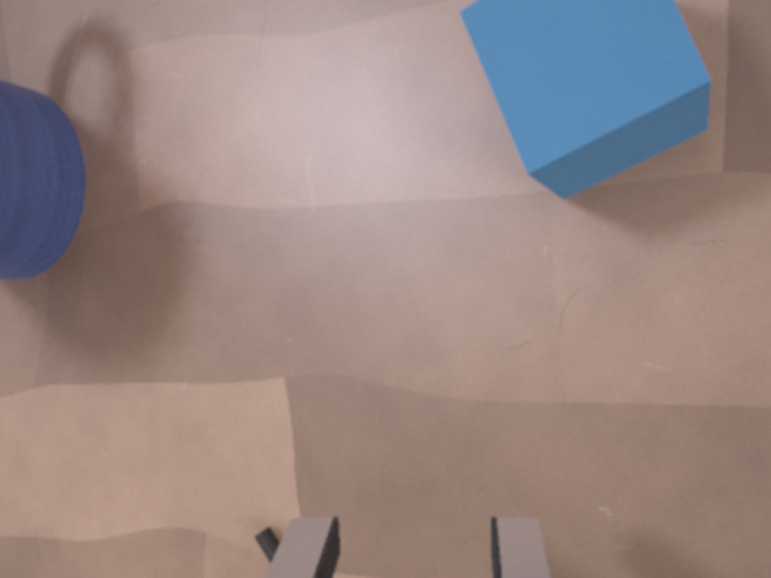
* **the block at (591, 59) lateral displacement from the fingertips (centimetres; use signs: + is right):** 4
